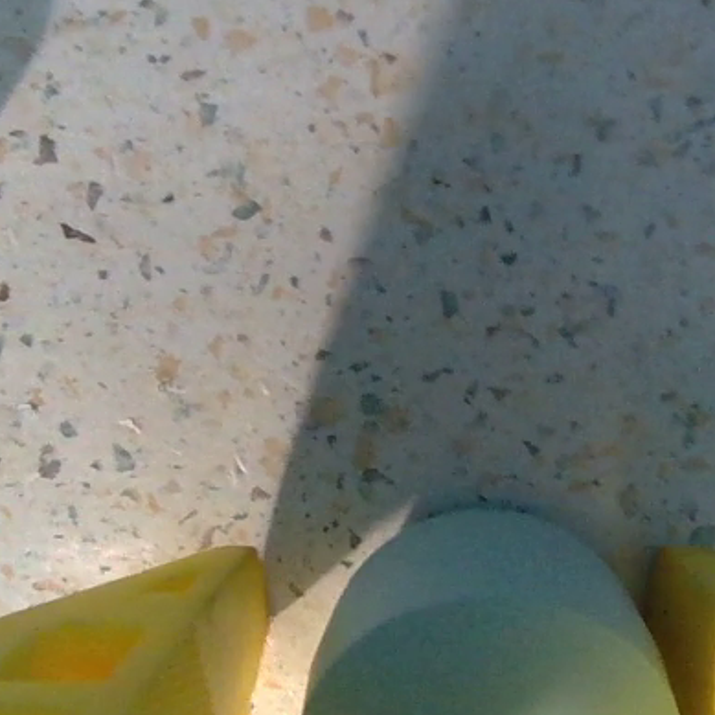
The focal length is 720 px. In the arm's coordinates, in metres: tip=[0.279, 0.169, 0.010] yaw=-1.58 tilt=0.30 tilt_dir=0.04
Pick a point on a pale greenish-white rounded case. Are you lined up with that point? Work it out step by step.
Pale greenish-white rounded case: pixel (489, 640)
Where the gripper would land: (456, 583)
Offset right in the picture ≈ 0.004 m
Offset up in the picture ≈ 0.007 m (measured parallel to the ground, though from here the point appears below the landing spot)
Picture right, in the arm's axes = (cos(yaw), sin(yaw)) = (cos(-1.58), sin(-1.58)) = (-0.009, -1.000)
Picture up, in the arm's axes = (-sin(yaw), cos(yaw)) = (1.000, -0.009)
Move = offset right × picture right + offset up × picture up = 0.004 × (-0.009, -1.000) + 0.007 × (1.000, -0.009) = (0.007, -0.004) m
Goal = tip + move = (0.279, 0.169) + (0.007, -0.004) = (0.286, 0.165) m
Length of the move = √(0.007² + (-0.004)²) = 0.008 m
Lined up (within 0.02 m)? 0.008 < 0.02, so yes
